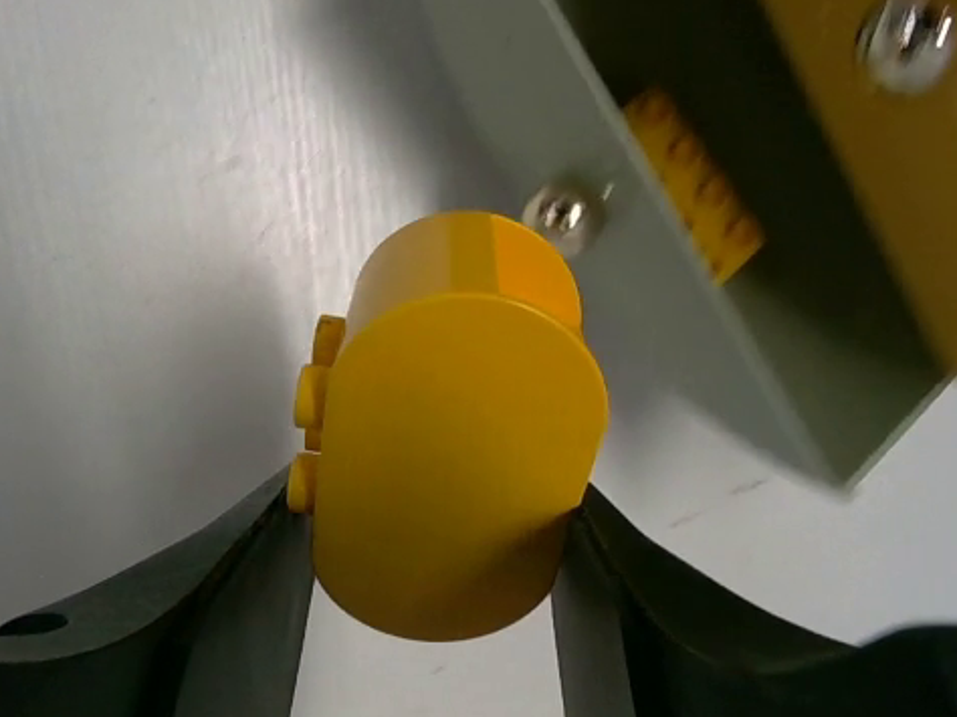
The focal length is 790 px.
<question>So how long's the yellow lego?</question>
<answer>69 mm</answer>
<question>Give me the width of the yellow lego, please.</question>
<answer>45 mm</answer>
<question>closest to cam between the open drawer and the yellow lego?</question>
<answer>the yellow lego</answer>
